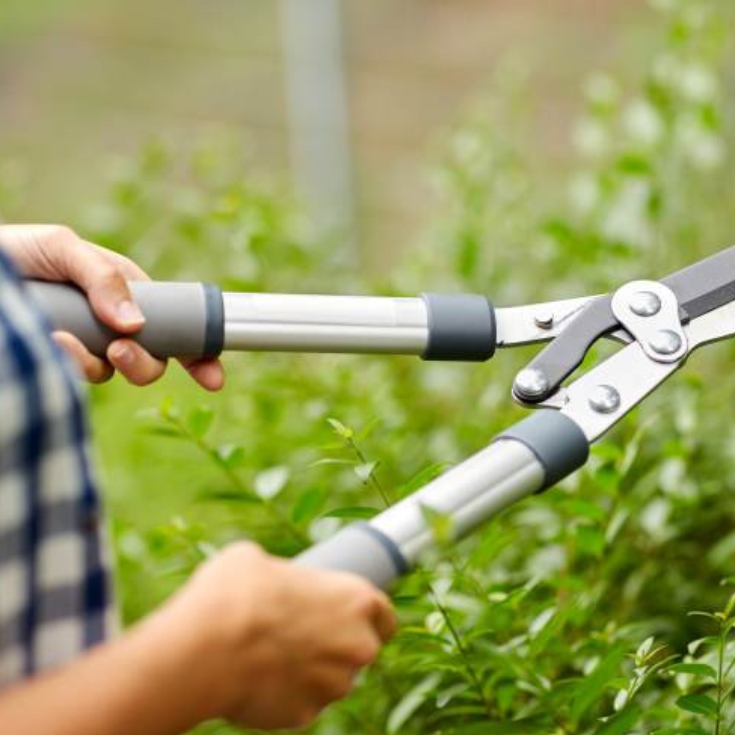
Question: the depth at the gray rubber grip seen at <160, 308> in cm?
Answer: Roughly 127.4 centimetres

Question: Is the separation between the telescopic handle seen at <284, 322> and the camera under 260 centimetres? Write 1 for yes and 0 for no.
Answer: 1

Question: How far into the scene is the hedge shears, counting from the camera in cm?
Answer: Roughly 135.0 centimetres

